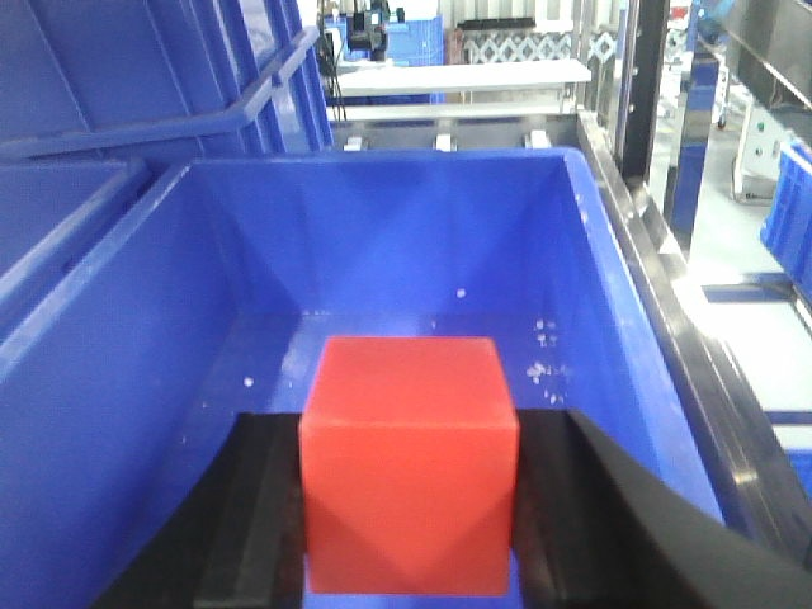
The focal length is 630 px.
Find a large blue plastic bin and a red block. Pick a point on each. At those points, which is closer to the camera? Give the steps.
Large blue plastic bin: pixel (788, 225), depth ≈ 92.4 cm
Red block: pixel (410, 430), depth ≈ 10.1 cm
Comparison: 10.1 < 92.4
Answer: red block
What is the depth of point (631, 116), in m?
0.839
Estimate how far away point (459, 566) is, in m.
0.112
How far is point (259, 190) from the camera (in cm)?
55.1
